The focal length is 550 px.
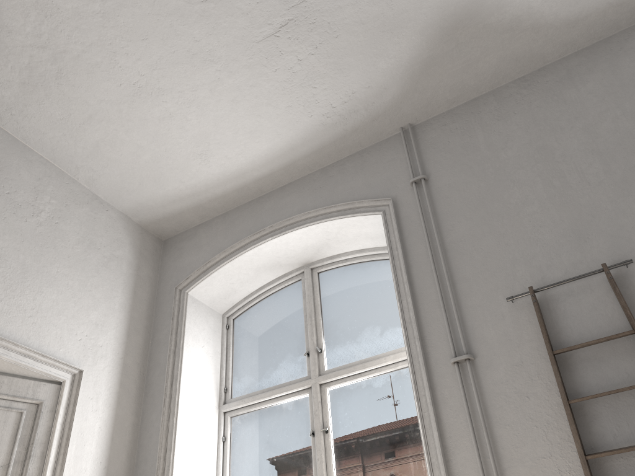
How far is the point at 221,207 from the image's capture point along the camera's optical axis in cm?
482

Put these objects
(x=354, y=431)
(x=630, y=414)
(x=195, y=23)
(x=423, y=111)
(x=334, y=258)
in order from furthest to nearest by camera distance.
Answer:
(x=334, y=258), (x=423, y=111), (x=354, y=431), (x=195, y=23), (x=630, y=414)

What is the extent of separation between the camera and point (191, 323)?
448 centimetres

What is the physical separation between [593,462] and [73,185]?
13.1 ft

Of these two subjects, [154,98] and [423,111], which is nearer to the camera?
[154,98]

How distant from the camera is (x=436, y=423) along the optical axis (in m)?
2.96

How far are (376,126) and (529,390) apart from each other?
2232 millimetres

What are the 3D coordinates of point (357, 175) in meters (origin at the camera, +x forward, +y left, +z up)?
(4.25, -0.31, 0.52)

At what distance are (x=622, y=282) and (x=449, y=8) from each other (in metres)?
1.93

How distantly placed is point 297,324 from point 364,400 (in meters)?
0.92

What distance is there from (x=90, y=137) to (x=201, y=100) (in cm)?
91

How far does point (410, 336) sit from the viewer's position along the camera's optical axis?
332 cm

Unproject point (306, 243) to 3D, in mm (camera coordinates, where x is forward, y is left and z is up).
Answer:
(4448, 88, -9)

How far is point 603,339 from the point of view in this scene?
2.68 meters

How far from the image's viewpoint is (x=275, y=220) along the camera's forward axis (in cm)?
448

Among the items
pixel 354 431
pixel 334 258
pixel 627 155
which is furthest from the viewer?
pixel 334 258

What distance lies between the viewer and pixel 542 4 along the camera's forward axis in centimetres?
347

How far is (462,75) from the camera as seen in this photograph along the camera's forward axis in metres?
3.87

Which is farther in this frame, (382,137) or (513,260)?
(382,137)

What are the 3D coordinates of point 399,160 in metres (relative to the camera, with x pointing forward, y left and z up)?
(4.10, -0.61, 0.61)

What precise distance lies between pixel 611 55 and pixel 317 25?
1.93m

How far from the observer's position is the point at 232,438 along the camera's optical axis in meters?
4.25

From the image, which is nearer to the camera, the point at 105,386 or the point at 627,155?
the point at 627,155
